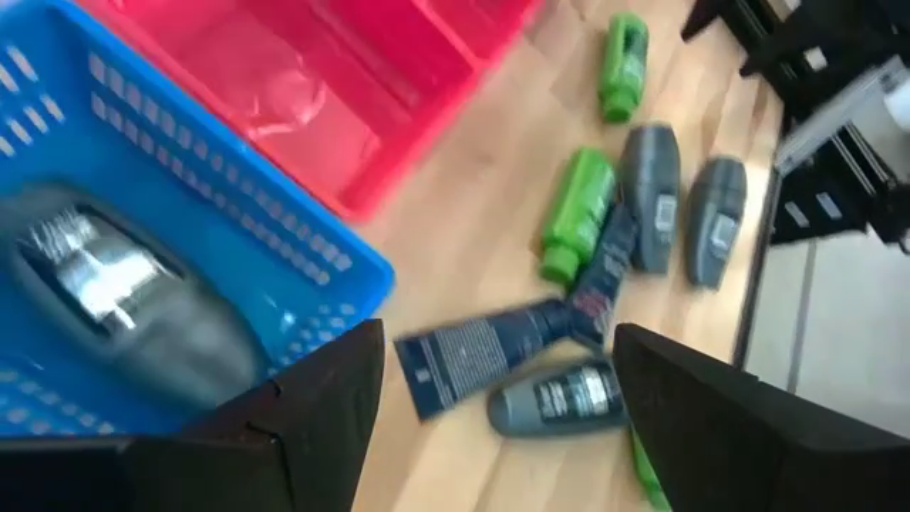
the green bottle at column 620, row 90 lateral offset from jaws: 11.7 centimeters to the right
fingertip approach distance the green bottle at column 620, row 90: 29.2 centimeters
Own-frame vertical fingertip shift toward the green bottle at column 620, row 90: up
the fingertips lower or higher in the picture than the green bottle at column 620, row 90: lower
